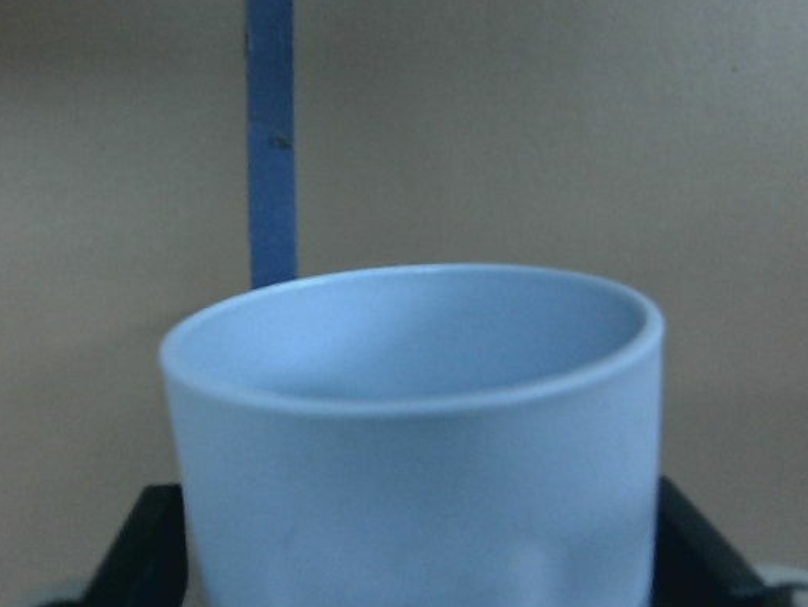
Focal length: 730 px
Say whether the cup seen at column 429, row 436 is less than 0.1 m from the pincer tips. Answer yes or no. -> Yes.
